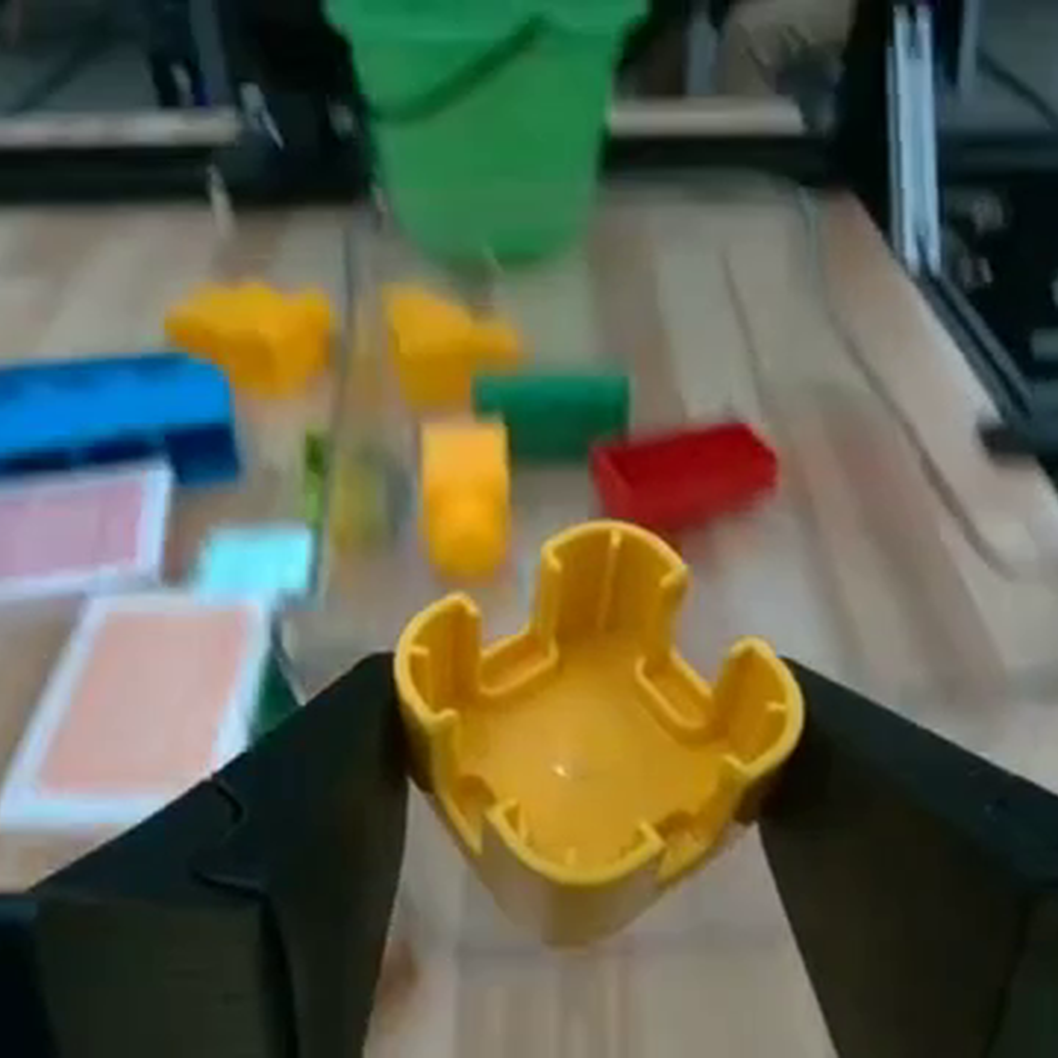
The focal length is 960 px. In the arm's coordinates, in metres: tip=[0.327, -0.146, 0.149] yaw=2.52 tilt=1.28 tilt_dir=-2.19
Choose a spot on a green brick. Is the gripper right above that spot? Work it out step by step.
Green brick: pixel (562, 409)
Going straight down, the gripper lands at: (587, 704)
Error right in the image ≈ 0.013 m, after correcting for the viewing angle (in raw pixels, the point is left of the landing spot)
Error up in the image ≈ 0.267 m
Image right, in the arm's axes = (cos(yaw), sin(yaw)) = (cos(2.52), sin(2.52)) = (-0.813, 0.582)
Image up, in the arm's axes = (-sin(yaw), cos(yaw)) = (-0.582, -0.813)
Move = error right × image right + error up × image up = 0.013 × (-0.813, 0.582) + 0.267 × (-0.582, -0.813) = (-0.166, -0.210) m
Goal = tip + move = (0.327, -0.146) + (-0.166, -0.210) = (0.161, -0.356) m
Distance to move = √((-0.166)² + (-0.210)²) = 0.268 m
Lined up (within 0.02 m)? 0.268 ≥ 0.02, so no
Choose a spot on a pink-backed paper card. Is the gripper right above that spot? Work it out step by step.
Pink-backed paper card: pixel (145, 706)
Going straight down, the gripper lands at: (587, 704)
Error right in the image ≈ -0.119 m
Error up in the image ≈ 0.124 m
Image right, in the arm's axes = (cos(yaw), sin(yaw)) = (cos(2.52), sin(2.52)) = (-0.813, 0.582)
Image up, in the arm's axes = (-sin(yaw), cos(yaw)) = (-0.582, -0.813)
Move = error right × image right + error up × image up = -0.119 × (-0.813, 0.582) + 0.124 × (-0.582, -0.813) = (0.025, -0.170) m
Goal = tip + move = (0.327, -0.146) + (0.025, -0.170) = (0.352, -0.316) m
Distance to move = √(0.025² + (-0.170)²) = 0.172 m
Lined up (within 0.02 m)? 0.172 ≥ 0.02, so no
